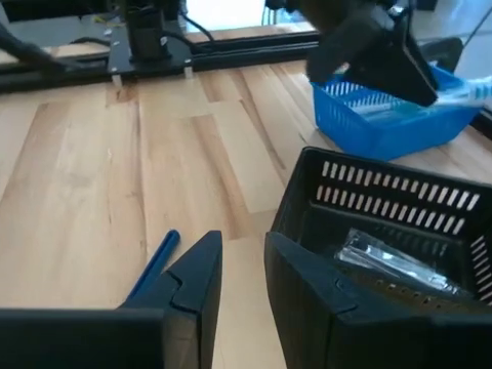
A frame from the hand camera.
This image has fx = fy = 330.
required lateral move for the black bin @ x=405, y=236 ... Right
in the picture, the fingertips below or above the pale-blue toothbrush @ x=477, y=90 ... Below
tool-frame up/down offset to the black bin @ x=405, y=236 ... 7.8 cm down
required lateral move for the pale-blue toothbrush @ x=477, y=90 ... Right
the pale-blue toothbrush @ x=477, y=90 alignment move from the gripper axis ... 22.3 cm right and 3.2 cm up
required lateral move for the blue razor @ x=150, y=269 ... Left
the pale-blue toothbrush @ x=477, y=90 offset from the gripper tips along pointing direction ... 21.5 cm
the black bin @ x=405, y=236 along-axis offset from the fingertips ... 14.6 cm
